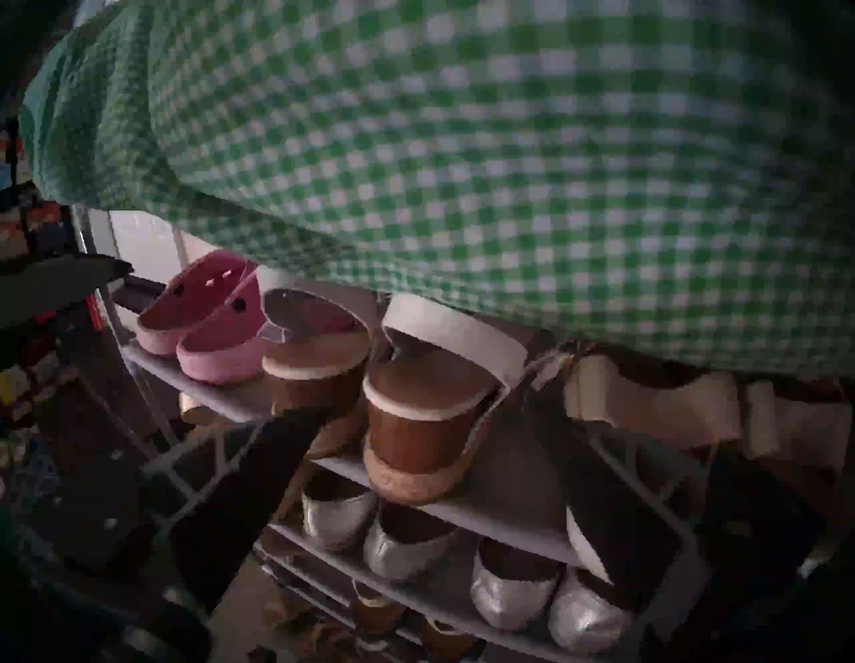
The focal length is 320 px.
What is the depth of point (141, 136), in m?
0.10
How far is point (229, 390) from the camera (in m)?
0.27
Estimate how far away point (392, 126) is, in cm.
5.7
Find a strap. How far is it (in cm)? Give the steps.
Location: (414, 316)
Edges: (387, 311), (523, 367)
Apparent span = sqrt((523 - 387)^2 + (367 - 311)^2) = 147 px
True span ≈ 6.9 cm
Distance = focal length * true span / apparent span = 320 * 6.9 / 147 = 15.0 cm
